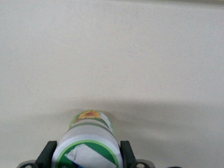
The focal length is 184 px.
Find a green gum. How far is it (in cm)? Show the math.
Pixel: (87, 162)
Edge pixels: (53, 154), (120, 154)
Size in pixels = 120 - 53 = 67 px
Physical size ≈ 4.8 cm
Depth = focal length * physical size / size in pixels = 184 * 4.8 / 67 = 13.2 cm
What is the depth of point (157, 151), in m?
0.234
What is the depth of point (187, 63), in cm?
22.4
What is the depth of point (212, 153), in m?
0.234
